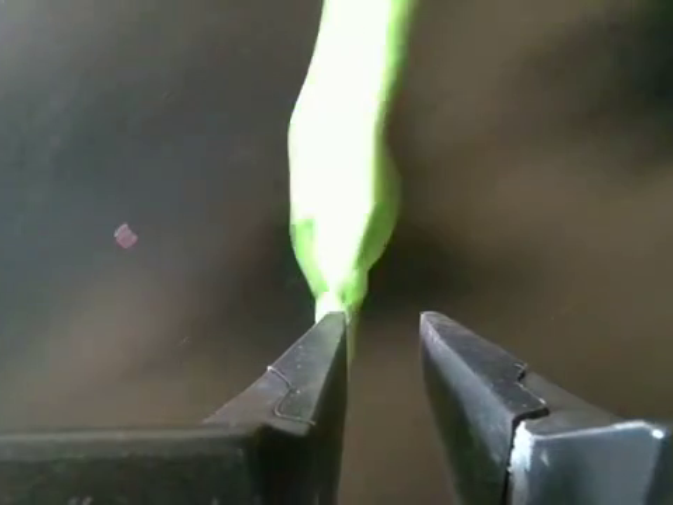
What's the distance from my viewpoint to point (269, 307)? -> It's roughly 12.9 centimeters from the lens.
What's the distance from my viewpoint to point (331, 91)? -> It's roughly 11.2 centimeters from the lens.
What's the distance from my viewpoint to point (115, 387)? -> It's roughly 13.3 centimeters from the lens.
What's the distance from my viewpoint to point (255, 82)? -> It's roughly 11.8 centimeters from the lens.
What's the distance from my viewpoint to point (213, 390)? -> It's roughly 13.4 centimeters from the lens.
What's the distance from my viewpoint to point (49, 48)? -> It's roughly 11.7 centimeters from the lens.
